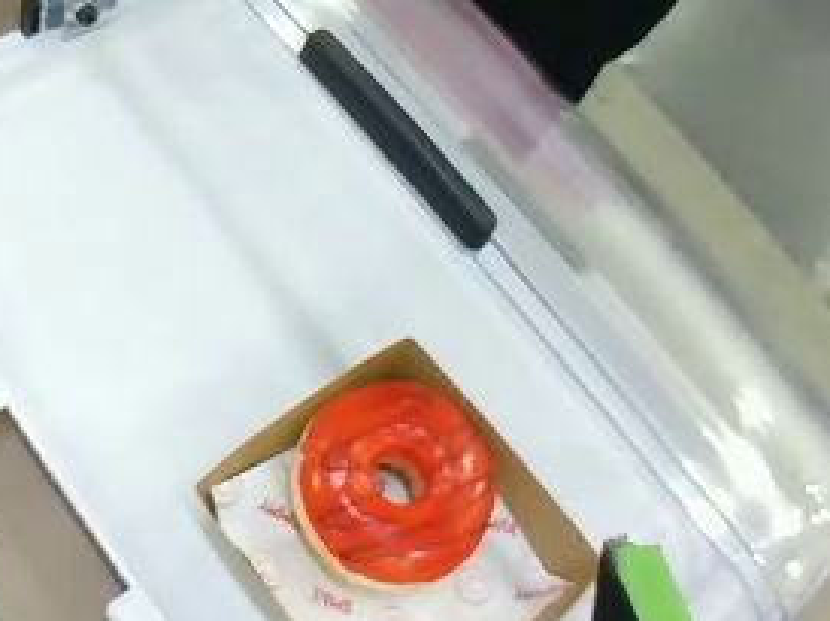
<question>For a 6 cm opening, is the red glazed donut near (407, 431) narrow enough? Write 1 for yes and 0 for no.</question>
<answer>0</answer>
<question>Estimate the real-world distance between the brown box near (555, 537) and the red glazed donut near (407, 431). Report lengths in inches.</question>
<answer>3.5 in.</answer>
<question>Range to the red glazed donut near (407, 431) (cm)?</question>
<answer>47.9 cm.</answer>
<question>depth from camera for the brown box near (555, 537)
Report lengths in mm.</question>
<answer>485 mm.</answer>
